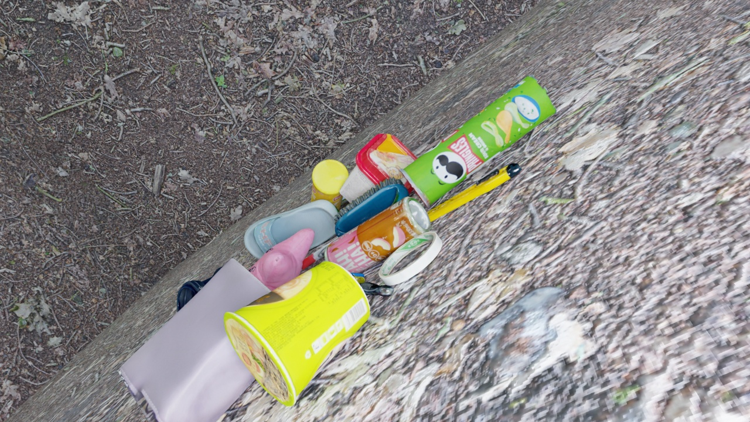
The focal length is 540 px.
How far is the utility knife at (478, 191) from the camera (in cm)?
70.8
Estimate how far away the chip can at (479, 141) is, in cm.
79.4
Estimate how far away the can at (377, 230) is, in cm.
72.7
